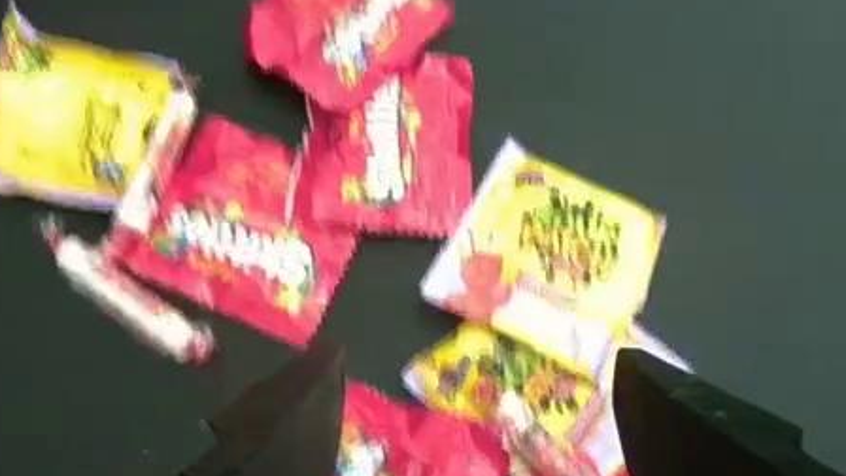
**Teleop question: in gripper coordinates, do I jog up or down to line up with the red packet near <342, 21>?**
Move the gripper up.

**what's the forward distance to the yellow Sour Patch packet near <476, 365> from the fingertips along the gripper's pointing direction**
10.0 cm.

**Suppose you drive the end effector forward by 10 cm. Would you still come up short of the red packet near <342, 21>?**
yep

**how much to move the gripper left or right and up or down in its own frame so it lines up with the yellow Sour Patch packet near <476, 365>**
Go 0.5 cm right and 5.7 cm down.

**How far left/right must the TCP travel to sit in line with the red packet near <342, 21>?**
Maybe 5.0 cm left.

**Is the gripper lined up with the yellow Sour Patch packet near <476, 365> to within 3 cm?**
nope

